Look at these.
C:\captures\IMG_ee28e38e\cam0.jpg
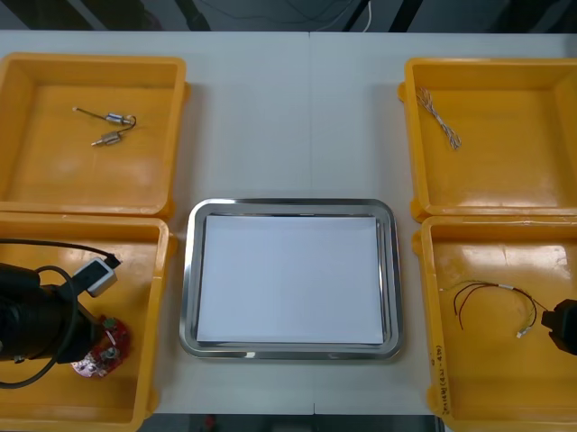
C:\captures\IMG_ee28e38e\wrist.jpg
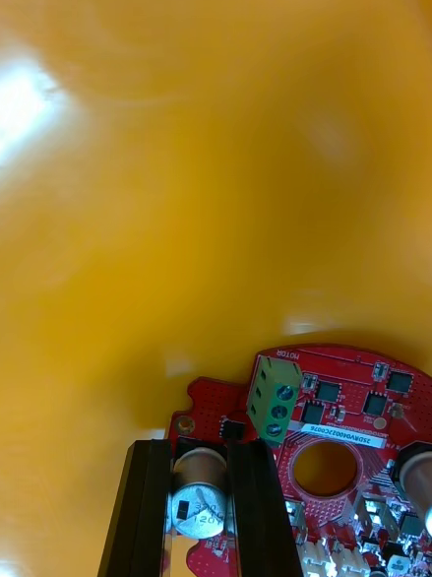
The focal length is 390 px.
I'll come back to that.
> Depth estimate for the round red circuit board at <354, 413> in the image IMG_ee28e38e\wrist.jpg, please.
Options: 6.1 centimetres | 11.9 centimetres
11.9 centimetres
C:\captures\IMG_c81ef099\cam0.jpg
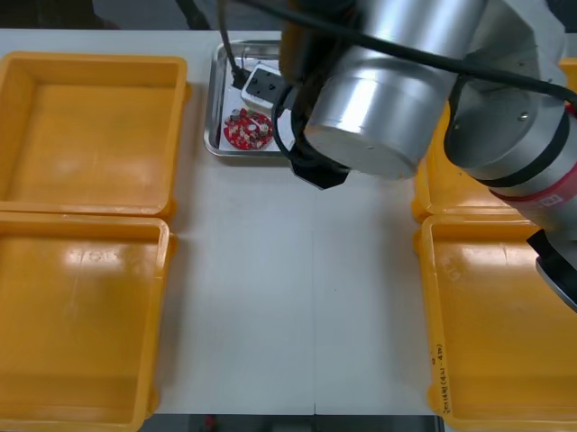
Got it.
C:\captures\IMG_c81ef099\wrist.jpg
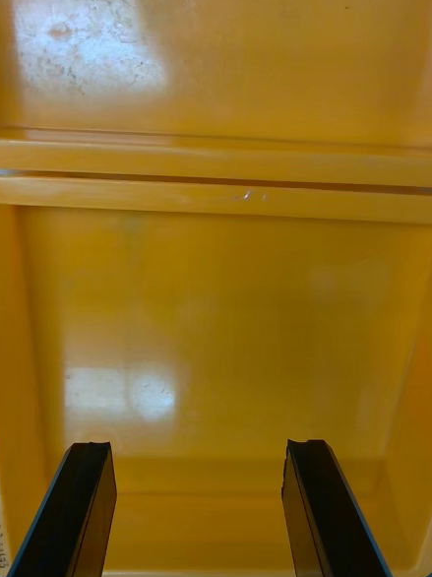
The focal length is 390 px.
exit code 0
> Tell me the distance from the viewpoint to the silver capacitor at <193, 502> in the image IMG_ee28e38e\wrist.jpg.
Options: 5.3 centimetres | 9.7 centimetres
9.7 centimetres
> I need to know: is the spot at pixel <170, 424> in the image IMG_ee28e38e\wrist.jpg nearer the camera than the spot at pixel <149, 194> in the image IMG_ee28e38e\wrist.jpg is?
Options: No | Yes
No
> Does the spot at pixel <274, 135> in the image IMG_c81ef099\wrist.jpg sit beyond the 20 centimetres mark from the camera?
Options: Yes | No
Yes
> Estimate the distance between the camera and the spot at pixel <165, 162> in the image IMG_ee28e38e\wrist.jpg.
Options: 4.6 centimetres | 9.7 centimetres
9.7 centimetres
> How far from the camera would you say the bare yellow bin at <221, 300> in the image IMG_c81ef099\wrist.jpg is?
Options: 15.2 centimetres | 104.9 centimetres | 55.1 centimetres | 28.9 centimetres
28.9 centimetres
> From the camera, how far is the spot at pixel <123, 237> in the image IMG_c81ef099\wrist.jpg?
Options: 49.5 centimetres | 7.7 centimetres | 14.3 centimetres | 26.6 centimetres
26.6 centimetres
